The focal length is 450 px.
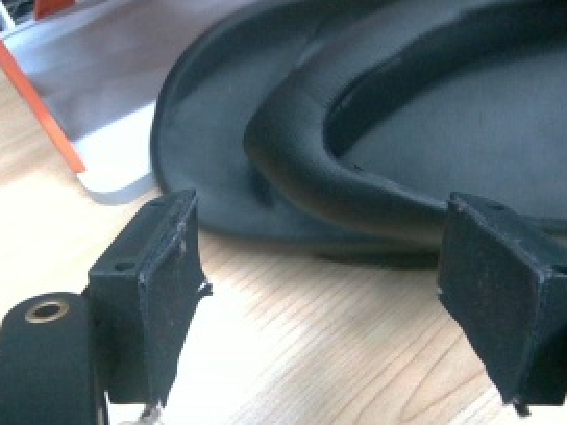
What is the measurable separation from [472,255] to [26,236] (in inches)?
9.90

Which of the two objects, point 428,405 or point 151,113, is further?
point 151,113

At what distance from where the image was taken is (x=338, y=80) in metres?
0.161

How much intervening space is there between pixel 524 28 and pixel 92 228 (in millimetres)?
231

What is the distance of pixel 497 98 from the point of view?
0.562ft

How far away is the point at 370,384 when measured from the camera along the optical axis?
0.185 m

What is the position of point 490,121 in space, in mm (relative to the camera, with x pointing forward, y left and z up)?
(170, -78, 34)

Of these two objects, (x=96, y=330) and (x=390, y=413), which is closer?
(x=96, y=330)

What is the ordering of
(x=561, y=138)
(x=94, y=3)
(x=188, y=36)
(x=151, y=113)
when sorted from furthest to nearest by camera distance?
(x=94, y=3), (x=188, y=36), (x=151, y=113), (x=561, y=138)

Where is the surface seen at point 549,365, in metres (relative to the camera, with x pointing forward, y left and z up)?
(0.072, -0.042, -0.024)

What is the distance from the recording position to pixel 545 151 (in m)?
0.165

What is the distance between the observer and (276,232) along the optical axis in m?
0.187

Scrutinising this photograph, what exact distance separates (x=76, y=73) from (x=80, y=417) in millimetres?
347

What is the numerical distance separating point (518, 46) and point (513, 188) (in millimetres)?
55

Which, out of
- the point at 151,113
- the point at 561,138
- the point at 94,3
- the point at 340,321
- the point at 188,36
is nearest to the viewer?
the point at 561,138

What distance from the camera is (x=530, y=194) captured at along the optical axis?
0.161 metres

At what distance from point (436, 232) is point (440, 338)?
0.082 meters

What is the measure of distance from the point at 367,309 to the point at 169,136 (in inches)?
5.31

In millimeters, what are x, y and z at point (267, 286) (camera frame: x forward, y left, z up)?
(220, 8, -36)

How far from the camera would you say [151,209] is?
96mm

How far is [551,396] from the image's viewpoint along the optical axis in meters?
0.074

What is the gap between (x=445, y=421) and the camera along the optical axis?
173mm

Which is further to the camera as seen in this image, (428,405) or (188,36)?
(188,36)
